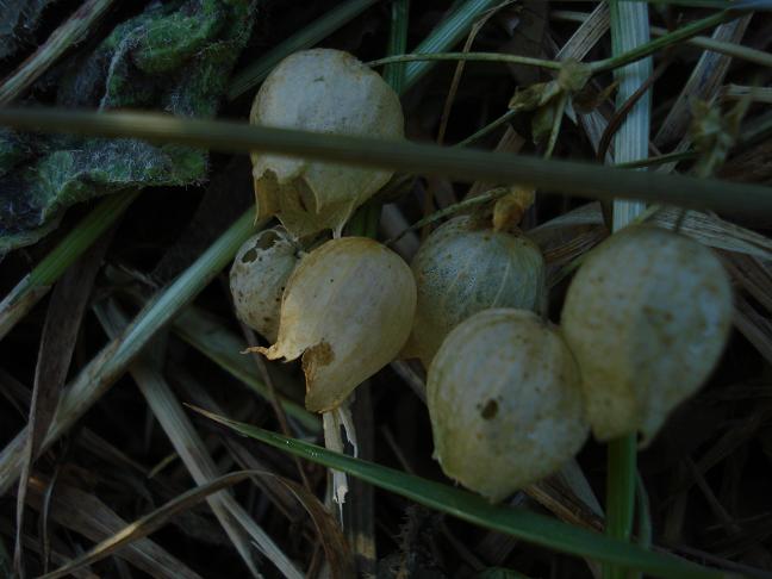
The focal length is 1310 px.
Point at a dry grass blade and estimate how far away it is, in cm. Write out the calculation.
Pixel: (56, 362)
Endpoints: (18, 572), (109, 236)
Size in the image = sqrt((109 - 18)**2 + (572 - 236)**2) = 348 px
Physical size ~ 3.1 cm
Distance = focal length * physical size / size in the image = 1310 * 3.1 / 348 = 11.7 cm
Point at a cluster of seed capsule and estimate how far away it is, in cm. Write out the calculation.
Pixel: (467, 304)
Endpoints: (256, 197), (674, 404)
Size in the image = sqrt((674 - 256)**2 + (404 - 197)**2) = 466 px
Physical size ~ 3.1 cm
Distance = focal length * physical size / size in the image = 1310 * 3.1 / 466 = 8.7 cm
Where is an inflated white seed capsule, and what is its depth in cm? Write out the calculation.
Pixel: (645, 327)
Endpoints: (616, 436), (668, 231)
Size in the image = sqrt((668 - 616)**2 + (436 - 231)**2) = 211 px
Physical size ~ 1.3 cm
Distance = focal length * physical size / size in the image = 1310 * 1.3 / 211 = 8.1 cm
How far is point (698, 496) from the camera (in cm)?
11.7
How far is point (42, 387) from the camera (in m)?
0.114
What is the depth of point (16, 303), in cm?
11.3
